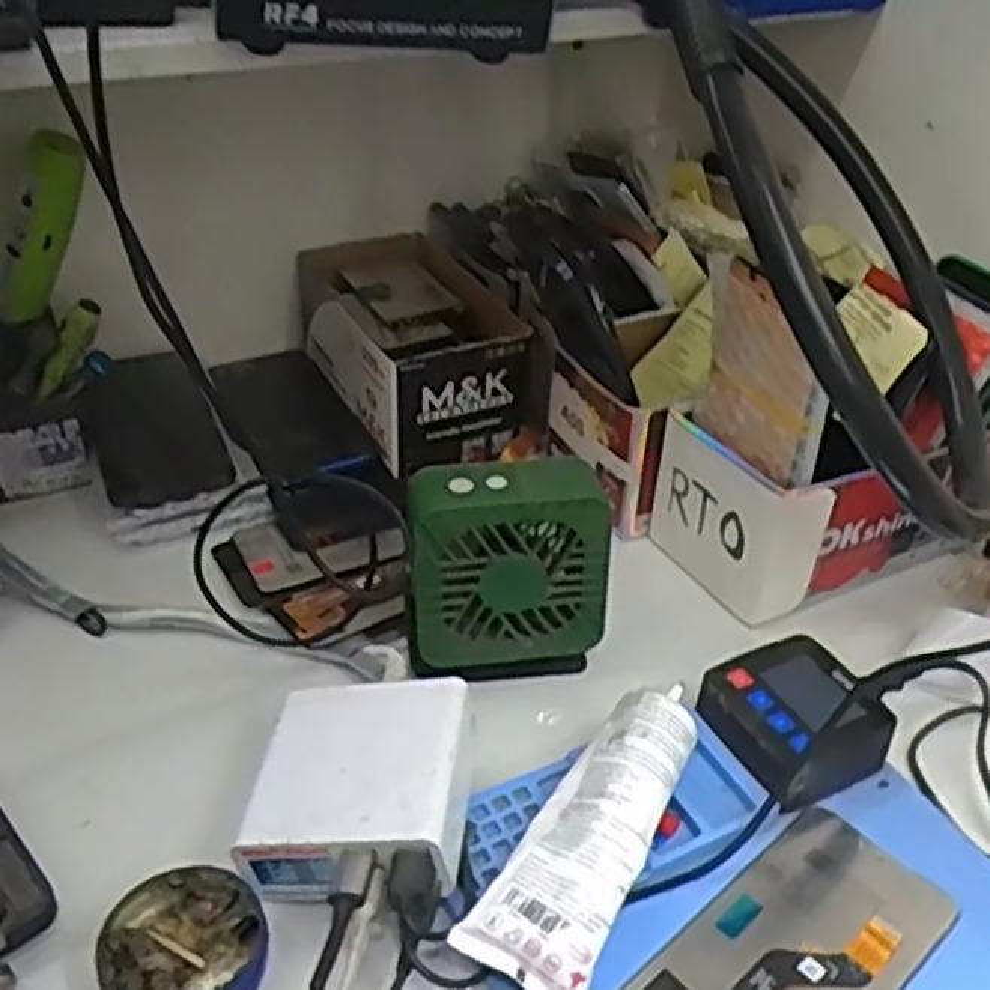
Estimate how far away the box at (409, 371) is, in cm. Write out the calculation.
Edge pixels: (308, 355), (552, 356)
Physical span ≈ 16.8 cm
Span in the image = sqrt((552 - 308)^2 + (356 - 355)^2) = 244 px
Focal length ≈ 1050 px
Distance = focal length * physical span / span in the image = 1050 * 16.8 / 244 = 72.3 cm
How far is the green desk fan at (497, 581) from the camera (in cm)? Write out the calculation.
Edge pixels: (508, 462), (508, 678)
Physical span ≈ 10.6 cm
Span in the image = 678 - 462 = 216 px
Distance = focal length * physical span / span in the image = 1050 * 10.6 / 216 = 51.5 cm
